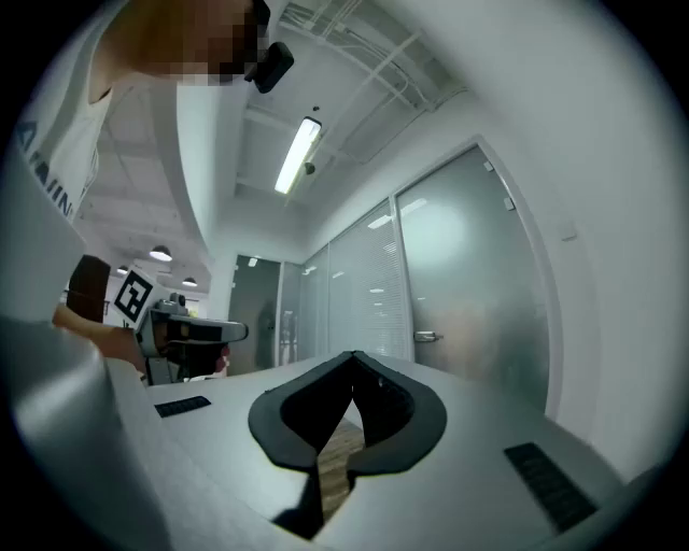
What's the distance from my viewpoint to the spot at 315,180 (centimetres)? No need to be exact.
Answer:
269 centimetres
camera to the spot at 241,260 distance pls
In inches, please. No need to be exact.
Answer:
100 inches
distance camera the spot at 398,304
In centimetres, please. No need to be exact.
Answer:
123 centimetres
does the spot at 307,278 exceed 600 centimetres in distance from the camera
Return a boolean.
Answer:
False
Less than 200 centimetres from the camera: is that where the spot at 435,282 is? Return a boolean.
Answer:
True
